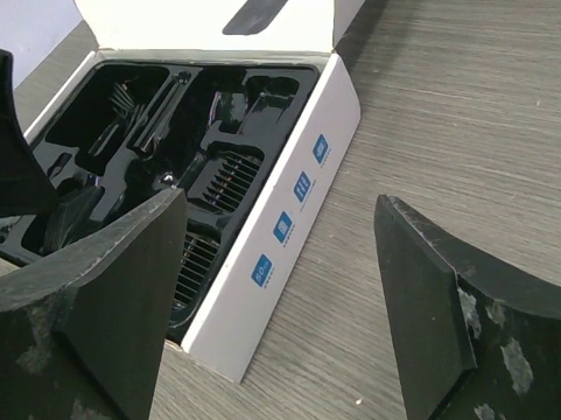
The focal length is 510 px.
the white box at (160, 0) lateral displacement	left by 12.0 cm
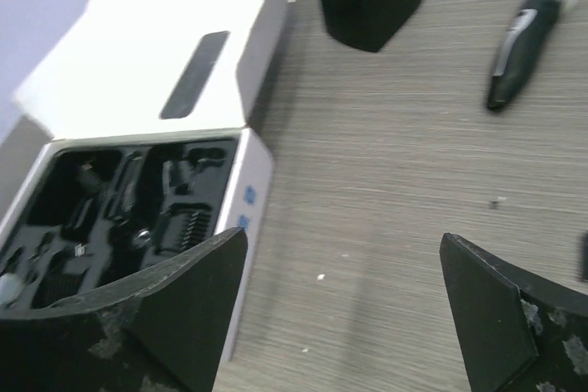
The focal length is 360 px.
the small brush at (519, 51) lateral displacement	right by 16.4 cm
